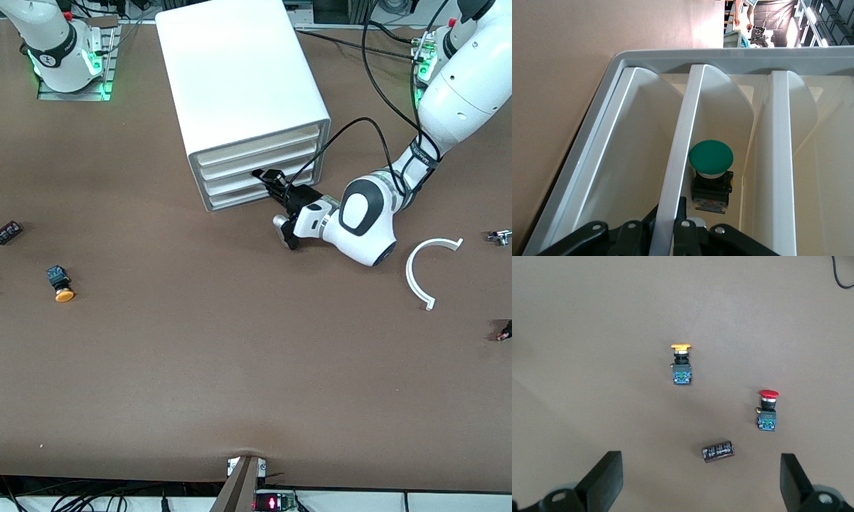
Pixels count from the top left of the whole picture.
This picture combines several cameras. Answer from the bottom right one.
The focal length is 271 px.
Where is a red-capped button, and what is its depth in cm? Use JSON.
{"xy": [767, 410], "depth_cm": 53.9}
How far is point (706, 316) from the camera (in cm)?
55.9
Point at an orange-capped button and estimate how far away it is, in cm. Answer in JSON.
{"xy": [680, 364], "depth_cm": 53.6}
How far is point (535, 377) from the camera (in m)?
0.565
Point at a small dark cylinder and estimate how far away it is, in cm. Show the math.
Position in the image: (718, 451)
Endpoints: (703, 455), (733, 447)
Size in pixels = √((733 - 703)² + (455 - 447)²) = 31 px
Real size ≈ 6.3 cm
Depth = focal length × real size / size in pixels = 271 × 6.3 / 31 = 55.1 cm
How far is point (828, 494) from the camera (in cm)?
10.8
